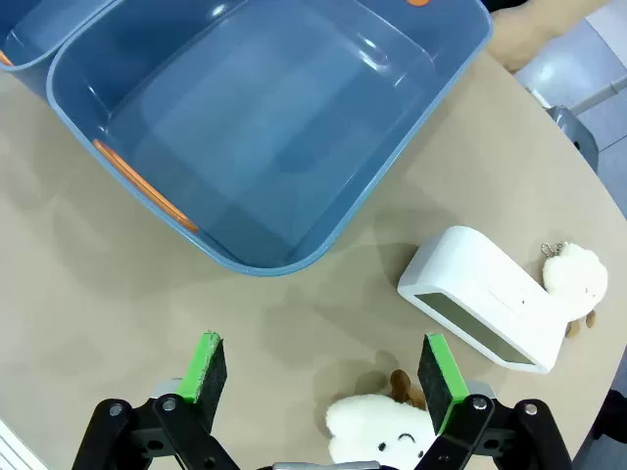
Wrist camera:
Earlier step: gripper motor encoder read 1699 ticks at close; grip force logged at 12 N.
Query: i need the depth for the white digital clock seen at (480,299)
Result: 19.2 cm.
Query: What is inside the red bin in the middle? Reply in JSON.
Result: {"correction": "the bin is blue, not red", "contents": "nothing visible, it looks empty"}
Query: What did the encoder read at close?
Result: 1699 ticks
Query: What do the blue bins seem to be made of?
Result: They seem to be made of plastic.
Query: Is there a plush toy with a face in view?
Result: Yes, a white plush toy with a small face is near the bottom.
